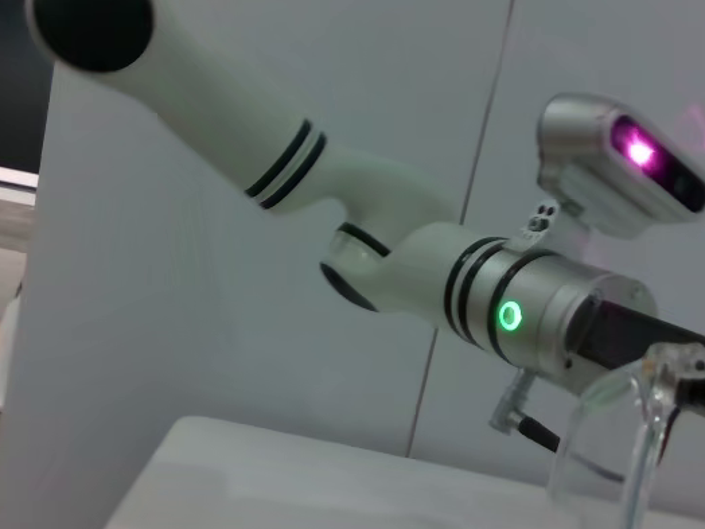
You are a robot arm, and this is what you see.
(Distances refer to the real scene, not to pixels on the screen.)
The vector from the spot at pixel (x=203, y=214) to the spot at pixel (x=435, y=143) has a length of 219 millimetres.
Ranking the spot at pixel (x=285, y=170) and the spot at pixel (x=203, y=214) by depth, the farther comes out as the spot at pixel (x=203, y=214).
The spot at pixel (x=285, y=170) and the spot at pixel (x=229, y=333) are 294 millimetres apart.
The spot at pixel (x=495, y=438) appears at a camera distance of 784 millimetres.
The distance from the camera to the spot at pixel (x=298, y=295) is 754 millimetres.
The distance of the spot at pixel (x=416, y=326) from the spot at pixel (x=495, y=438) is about 134 millimetres.
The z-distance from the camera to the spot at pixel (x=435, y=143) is 735 millimetres.
